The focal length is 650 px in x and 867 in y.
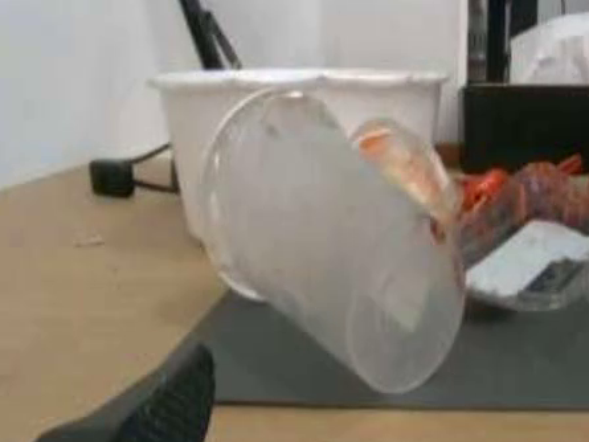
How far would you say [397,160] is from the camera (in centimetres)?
37.3

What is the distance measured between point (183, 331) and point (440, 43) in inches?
21.16

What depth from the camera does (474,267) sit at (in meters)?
0.339

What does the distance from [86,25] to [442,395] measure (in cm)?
77.5

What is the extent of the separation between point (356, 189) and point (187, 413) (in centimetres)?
16.3

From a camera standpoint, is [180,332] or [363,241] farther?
[180,332]

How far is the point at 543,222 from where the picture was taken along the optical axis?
1.312 ft

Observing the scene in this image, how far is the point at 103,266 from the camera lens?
45.5 cm

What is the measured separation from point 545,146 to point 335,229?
0.521m

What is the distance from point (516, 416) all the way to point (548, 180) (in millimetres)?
244

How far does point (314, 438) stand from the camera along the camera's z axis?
9.00 inches

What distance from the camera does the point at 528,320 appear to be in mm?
307

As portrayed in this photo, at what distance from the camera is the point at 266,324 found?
33.0 centimetres

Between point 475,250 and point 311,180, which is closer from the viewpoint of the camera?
point 311,180

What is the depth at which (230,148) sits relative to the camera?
324 millimetres

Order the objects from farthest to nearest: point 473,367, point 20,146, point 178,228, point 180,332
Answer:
point 20,146, point 178,228, point 180,332, point 473,367

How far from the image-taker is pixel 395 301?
0.789 feet

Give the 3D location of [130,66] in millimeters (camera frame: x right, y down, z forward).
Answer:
(-207, -148, 910)

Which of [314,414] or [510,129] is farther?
[510,129]

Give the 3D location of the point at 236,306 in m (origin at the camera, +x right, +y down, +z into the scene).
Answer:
(-0.030, 0.035, 0.358)

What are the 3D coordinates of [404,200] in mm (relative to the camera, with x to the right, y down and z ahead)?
(43, -6, 251)

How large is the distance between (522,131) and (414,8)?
17.6 cm

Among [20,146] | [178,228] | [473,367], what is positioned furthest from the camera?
[20,146]
